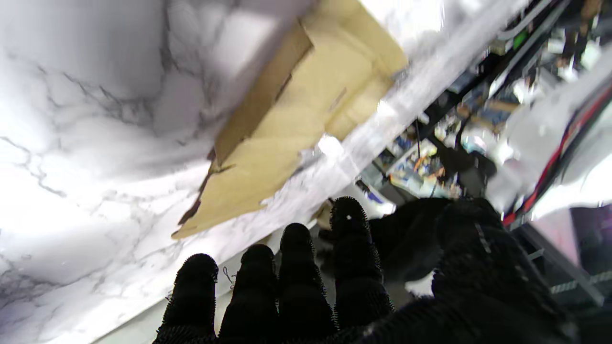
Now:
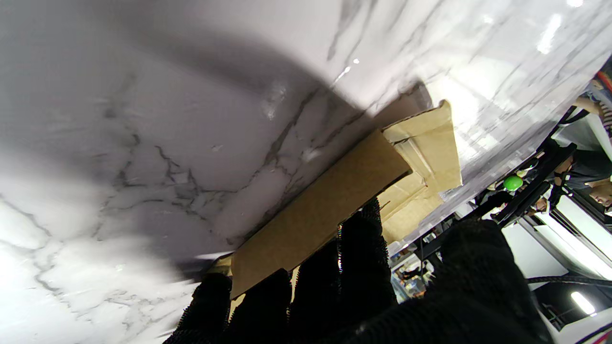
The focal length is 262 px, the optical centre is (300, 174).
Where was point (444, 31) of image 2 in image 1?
out of view
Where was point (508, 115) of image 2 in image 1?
out of view
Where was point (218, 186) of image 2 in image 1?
[135, 96]
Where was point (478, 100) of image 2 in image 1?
out of view
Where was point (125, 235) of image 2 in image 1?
[84, 145]
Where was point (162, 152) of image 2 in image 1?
[67, 76]
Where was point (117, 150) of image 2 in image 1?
[33, 80]
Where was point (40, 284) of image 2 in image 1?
[45, 188]
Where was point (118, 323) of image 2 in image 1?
[128, 218]
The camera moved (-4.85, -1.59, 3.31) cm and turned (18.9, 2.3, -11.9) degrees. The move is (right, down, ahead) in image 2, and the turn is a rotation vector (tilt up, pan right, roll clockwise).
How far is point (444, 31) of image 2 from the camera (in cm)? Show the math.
In image 1: out of view, so can't triangulate
Depth by eye ≈ 9.3 cm
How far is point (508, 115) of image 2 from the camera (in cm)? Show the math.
In image 1: out of view, so can't triangulate
Depth by eye ≈ 23.3 cm
